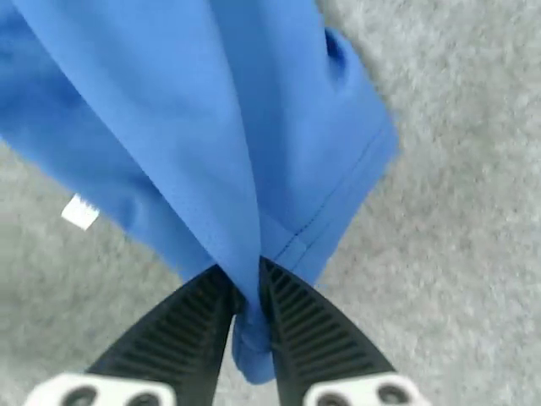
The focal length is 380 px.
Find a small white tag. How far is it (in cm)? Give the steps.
Position in the image: (80, 212)
Endpoints: (68, 204), (92, 222)
Apparent size = √((92 − 68)² + (222 − 204)²) = 30 px
Actual size ≈ 1.5 cm
Depth = focal length × actual size / apparent size = 380 × 1.5 / 30 = 19.0 cm
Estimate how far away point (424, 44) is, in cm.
20.8
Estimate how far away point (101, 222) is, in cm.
21.0
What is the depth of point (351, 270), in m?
0.251
